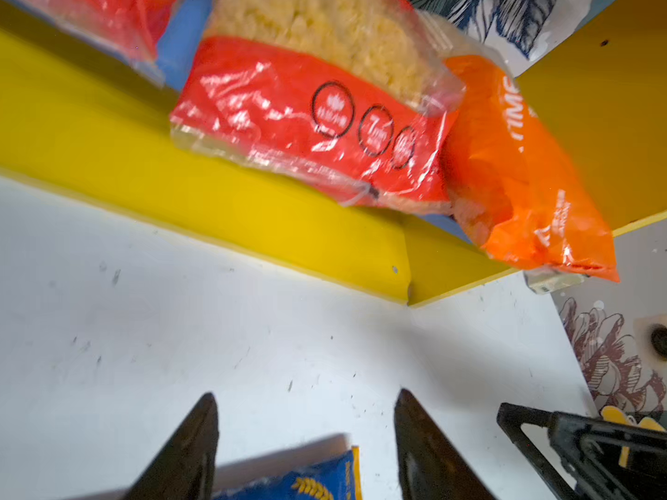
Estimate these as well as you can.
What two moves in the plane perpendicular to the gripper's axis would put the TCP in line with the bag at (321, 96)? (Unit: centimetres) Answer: right by 0.7cm and up by 7.4cm
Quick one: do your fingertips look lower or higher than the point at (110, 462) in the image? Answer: higher
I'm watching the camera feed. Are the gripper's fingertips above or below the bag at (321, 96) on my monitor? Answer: below
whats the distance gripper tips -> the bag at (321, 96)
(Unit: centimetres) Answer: 11.0cm
